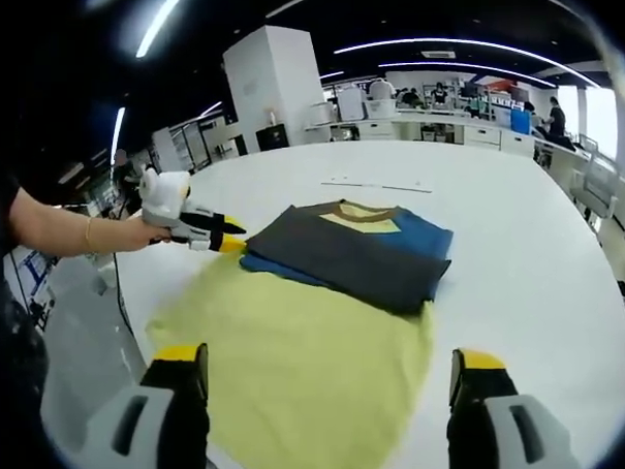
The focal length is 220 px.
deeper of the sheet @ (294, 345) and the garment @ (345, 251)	the garment
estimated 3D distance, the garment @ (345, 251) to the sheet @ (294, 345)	6.0 inches
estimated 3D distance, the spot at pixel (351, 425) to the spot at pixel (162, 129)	252.7 inches
